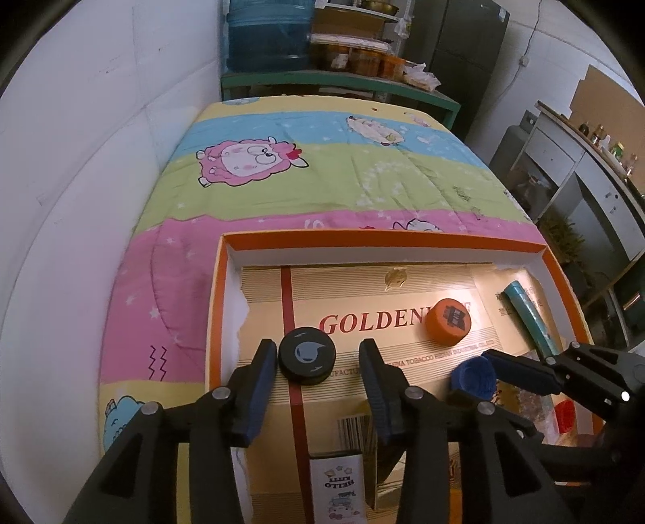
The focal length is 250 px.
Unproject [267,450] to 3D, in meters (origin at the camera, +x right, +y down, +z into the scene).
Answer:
(-0.025, 0.082, 0.099)

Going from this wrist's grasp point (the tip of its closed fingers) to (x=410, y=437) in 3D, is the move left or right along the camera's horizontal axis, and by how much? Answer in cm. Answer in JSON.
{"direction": "right", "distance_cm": 2.8}

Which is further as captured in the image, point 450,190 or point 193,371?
point 450,190

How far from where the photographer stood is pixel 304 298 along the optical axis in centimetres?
15.0

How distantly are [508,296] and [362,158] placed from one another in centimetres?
21.3

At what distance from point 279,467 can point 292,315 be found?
0.09 meters

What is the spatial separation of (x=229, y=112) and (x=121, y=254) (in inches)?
12.13

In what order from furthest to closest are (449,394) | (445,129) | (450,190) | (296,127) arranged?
(445,129)
(296,127)
(450,190)
(449,394)

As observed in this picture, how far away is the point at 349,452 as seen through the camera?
9.9 cm

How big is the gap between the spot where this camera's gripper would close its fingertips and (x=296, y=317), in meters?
0.02

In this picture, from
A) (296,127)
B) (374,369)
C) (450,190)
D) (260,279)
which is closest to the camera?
(374,369)

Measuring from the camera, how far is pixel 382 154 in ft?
0.89

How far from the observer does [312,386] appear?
119mm

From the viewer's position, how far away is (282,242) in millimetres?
143

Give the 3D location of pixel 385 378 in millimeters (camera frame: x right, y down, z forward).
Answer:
(25, 37, 87)

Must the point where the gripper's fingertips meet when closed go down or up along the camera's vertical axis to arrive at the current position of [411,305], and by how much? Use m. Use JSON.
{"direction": "up", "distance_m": 0.019}

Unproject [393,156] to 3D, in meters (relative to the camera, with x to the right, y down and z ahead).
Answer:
(0.093, -0.156, 0.272)

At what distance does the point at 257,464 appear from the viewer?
9.4 cm

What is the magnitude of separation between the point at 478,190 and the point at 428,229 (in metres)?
0.16

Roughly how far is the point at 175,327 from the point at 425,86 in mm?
964

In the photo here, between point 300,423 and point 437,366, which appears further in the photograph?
point 437,366

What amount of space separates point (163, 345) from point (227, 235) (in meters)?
0.08

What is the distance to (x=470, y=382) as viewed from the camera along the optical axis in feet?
0.38

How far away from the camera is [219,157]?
0.774ft

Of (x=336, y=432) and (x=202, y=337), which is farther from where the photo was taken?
(x=202, y=337)

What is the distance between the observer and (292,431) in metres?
0.10

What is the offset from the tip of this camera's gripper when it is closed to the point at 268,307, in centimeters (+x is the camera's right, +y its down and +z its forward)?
(-3.0, -1.9, 1.4)
